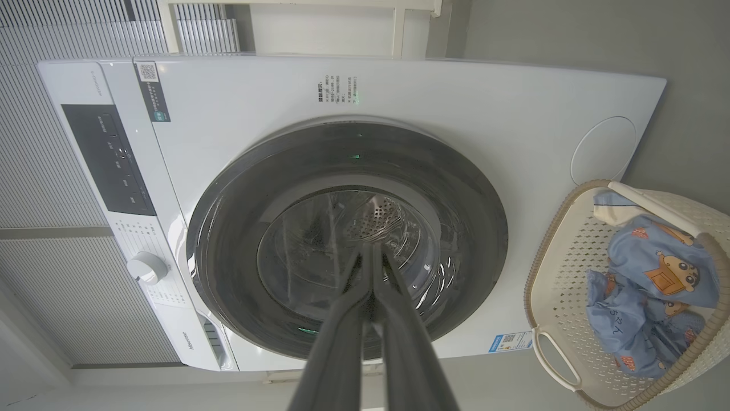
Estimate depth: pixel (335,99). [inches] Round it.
Somewhere near 13 in.
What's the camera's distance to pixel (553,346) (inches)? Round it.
Roughly 18 in.
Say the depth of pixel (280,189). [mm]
Around 349 mm.
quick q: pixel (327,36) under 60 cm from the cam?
No
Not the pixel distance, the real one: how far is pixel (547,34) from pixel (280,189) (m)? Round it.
Best guess: 0.69 m.
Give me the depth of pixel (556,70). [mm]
Around 343 mm.
